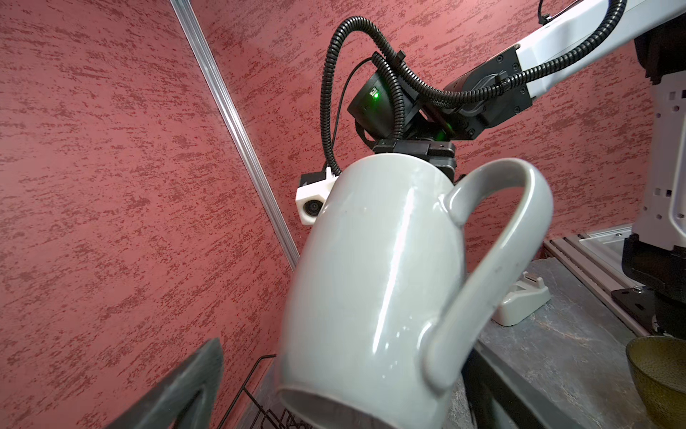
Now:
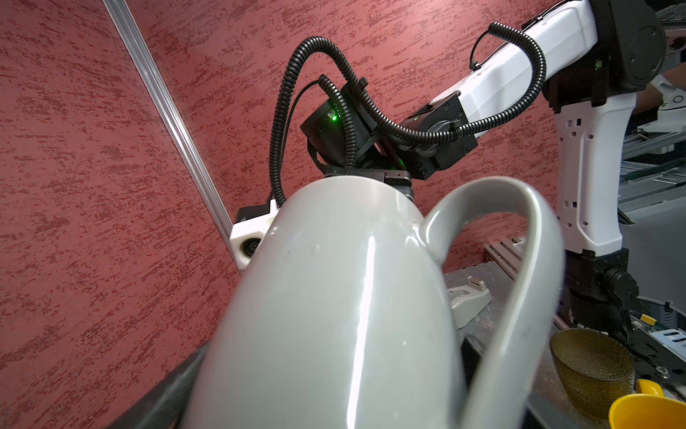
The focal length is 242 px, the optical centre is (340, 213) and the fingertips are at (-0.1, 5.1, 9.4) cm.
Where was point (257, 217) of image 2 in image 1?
[315, 182]
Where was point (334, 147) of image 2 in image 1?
[380, 122]
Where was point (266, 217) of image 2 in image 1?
[323, 182]
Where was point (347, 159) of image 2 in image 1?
[395, 132]
